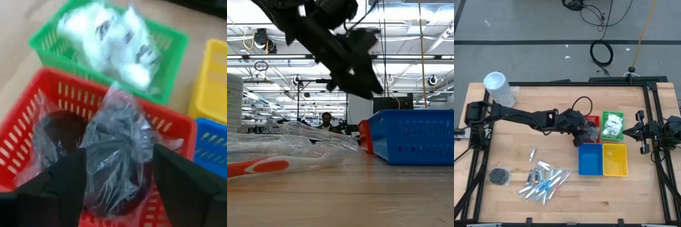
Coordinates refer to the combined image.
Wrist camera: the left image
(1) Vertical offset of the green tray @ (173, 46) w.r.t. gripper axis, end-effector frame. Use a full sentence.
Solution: In the wrist camera image, the vertical offset of the green tray @ (173, 46) from the gripper's pointing line is 4.9 centimeters up.
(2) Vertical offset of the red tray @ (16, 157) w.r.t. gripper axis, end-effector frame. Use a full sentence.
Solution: In the wrist camera image, the vertical offset of the red tray @ (16, 157) from the gripper's pointing line is 4.1 centimeters down.
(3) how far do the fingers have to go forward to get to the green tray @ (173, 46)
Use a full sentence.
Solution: The forward distance from the fingertips along the tool axis to the green tray @ (173, 46) is 15.9 centimeters.
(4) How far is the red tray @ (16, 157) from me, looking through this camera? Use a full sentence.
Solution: Seen from the camera, the red tray @ (16, 157) lies at a depth of 18.0 centimeters.
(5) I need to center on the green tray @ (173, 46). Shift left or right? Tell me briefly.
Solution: Measured against the claw, the green tray @ (173, 46) lies right.
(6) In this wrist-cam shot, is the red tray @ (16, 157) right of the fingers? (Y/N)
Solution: N.
